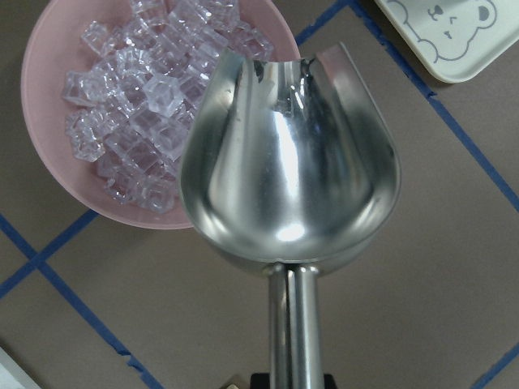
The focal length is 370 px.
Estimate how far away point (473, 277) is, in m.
0.392
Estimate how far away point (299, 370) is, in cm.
10.4
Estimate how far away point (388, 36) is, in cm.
38.2
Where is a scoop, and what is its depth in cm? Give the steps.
Pixel: (290, 172)
Edges: (181, 167), (370, 240)
Size in the image = √((370 - 181)² + (240 - 167)²) = 203 px
Real size ≈ 7.2 cm
Distance from the camera = focal length × real size / size in the image = 370 × 7.2 / 203 = 13.1 cm
